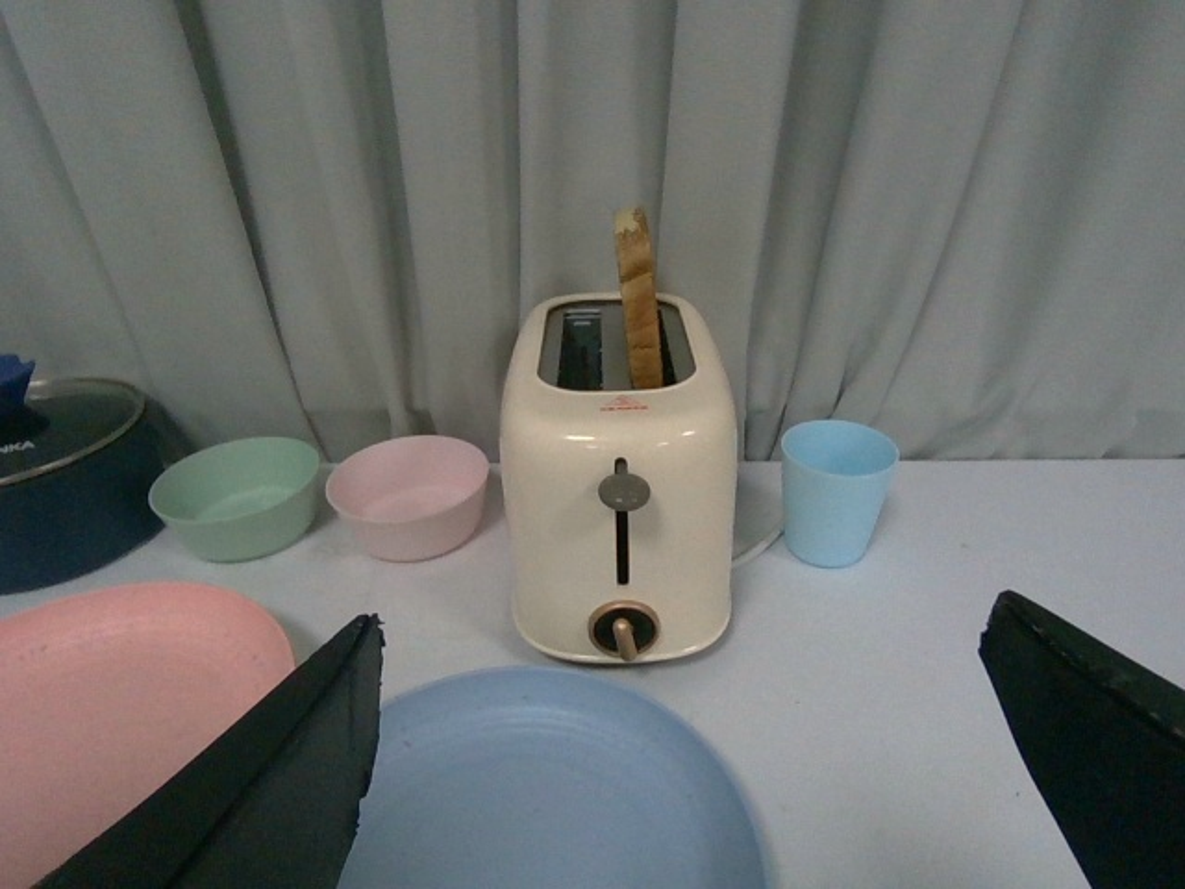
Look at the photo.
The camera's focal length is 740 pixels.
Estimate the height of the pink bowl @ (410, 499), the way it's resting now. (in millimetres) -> Its top is 44mm up.
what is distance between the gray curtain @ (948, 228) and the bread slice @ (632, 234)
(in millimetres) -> I get 240mm.
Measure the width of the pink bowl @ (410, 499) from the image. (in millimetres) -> 113mm wide.
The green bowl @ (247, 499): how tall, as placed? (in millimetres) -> It's 43mm tall.
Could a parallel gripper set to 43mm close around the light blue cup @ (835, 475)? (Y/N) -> N
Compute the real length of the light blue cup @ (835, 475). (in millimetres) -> That's around 100mm.
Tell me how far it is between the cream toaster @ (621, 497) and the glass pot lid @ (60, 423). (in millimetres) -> Best guess: 437mm.
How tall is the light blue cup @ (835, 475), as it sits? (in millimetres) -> I'd say 82mm.
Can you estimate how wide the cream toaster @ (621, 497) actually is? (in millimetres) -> I'd estimate 121mm.
